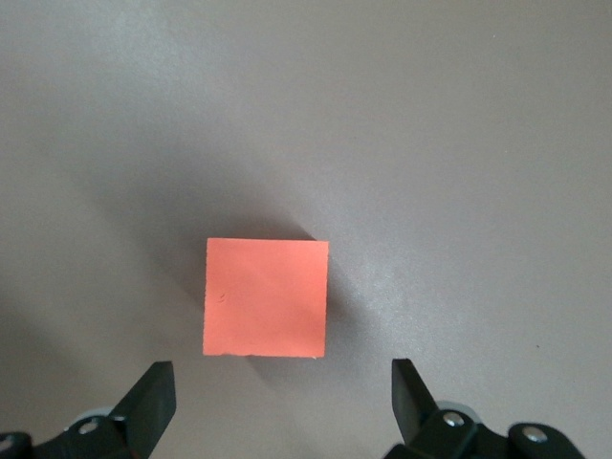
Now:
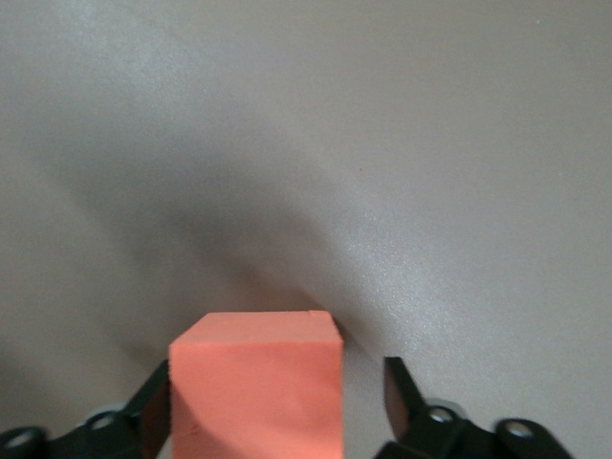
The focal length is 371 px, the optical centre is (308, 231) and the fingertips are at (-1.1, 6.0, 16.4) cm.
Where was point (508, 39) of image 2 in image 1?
[471, 47]
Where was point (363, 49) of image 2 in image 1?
[361, 46]
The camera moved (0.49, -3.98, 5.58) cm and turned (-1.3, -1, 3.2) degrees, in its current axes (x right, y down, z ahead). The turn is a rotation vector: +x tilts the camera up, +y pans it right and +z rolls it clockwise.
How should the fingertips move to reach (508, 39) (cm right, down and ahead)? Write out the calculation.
In image 1: (471, 47)
Lens distortion: small
With the camera's turn undone = (471, 47) rotated by (1.3, 1, -3.2) degrees = (470, 26)
Disparity in x = 470 - 508 = -38 px
Pixels from centre = 470 - 308 = 162 px
Depth = (focal length * move right - pixels from centre * move ahead) / disparity = (371 * 0.49 - 162 * 5.58) / (-38) = (181.79 - 903.96) / (-38) = -722.17 / (-38) = 19.0 cm
Right of the camera: about 10.4 cm
Down from the camera: about -9.9 cm
Offset = (right, down, depth) - fingertips = (10.4, -9.9, 19.0) - (-1.1, 6.0, 16.4) = (11.5, -15.9, 2.6) cm
Would the fingertips close on that exact spot? no
